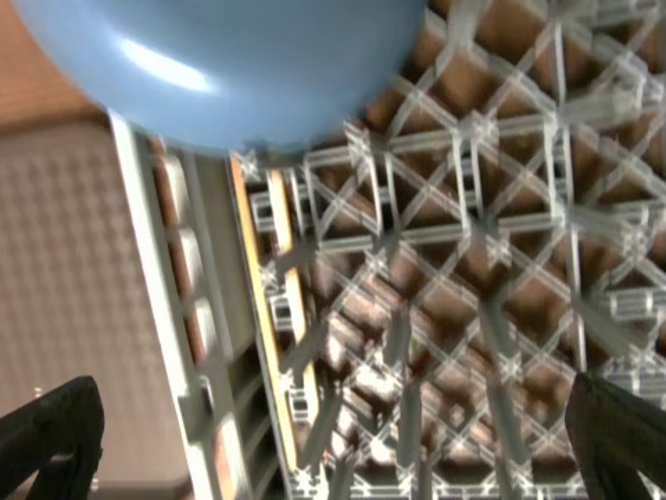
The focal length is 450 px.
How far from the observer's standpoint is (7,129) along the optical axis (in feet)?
1.088

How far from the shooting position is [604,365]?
26.7 cm

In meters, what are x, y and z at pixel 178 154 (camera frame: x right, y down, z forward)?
(-0.083, -0.051, 0.242)

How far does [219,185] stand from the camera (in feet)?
0.913

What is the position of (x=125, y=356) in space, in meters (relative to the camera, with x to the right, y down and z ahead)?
(-0.160, 0.082, 0.348)

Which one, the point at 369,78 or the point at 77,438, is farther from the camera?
the point at 369,78

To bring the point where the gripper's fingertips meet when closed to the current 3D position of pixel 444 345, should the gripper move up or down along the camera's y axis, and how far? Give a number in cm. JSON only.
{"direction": "down", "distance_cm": 2.8}

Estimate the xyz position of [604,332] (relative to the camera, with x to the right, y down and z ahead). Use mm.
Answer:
(136, 41, 223)

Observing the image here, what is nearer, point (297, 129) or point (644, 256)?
point (297, 129)

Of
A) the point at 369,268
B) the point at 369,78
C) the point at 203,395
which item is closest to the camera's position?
the point at 369,78

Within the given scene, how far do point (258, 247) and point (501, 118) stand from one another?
166 mm

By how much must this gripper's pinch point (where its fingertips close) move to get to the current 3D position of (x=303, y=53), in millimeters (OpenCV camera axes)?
(-13, -115, 90)

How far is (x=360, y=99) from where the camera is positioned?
20.9cm

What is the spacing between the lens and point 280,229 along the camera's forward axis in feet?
0.928

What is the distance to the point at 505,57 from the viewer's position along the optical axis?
0.252 meters

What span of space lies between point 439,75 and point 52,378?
371mm

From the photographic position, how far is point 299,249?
26.3cm

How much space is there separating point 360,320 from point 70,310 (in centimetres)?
22.8

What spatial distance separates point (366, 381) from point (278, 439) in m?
0.074

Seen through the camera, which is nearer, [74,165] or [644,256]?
[644,256]

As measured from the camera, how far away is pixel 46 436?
76mm

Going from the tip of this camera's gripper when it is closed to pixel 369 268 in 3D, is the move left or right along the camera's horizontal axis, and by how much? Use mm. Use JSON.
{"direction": "right", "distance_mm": 22}

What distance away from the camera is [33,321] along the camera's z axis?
1.180 ft

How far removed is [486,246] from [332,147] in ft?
0.368

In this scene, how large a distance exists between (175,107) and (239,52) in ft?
0.120

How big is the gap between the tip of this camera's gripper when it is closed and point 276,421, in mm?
235

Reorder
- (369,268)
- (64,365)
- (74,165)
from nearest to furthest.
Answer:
1. (369,268)
2. (74,165)
3. (64,365)
